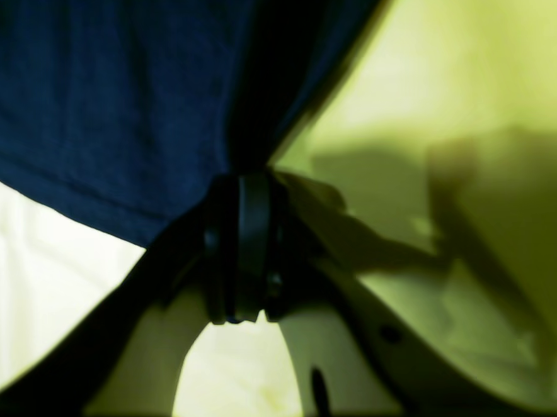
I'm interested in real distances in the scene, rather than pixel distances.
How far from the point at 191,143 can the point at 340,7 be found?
7.0cm

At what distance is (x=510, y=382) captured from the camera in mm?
111

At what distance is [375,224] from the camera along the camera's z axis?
11.8cm

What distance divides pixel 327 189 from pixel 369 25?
52 mm

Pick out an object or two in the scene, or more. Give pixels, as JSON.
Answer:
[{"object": "dark cloth", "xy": [71, 90]}]

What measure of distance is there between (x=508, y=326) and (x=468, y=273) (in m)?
0.02

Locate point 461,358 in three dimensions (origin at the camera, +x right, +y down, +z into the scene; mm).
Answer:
(58, 48, 115)

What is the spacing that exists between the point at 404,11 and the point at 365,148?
4.0cm

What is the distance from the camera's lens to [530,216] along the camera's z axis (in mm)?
100

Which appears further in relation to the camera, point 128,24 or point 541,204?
point 128,24

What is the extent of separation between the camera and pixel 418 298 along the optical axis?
0.12 m

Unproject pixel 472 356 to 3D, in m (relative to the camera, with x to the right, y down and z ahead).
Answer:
(0.060, 0.046, 0.114)

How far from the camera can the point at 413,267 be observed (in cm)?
11.6

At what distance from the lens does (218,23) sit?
12.8cm

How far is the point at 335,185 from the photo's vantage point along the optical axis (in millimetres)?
120

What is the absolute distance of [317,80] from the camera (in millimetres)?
108
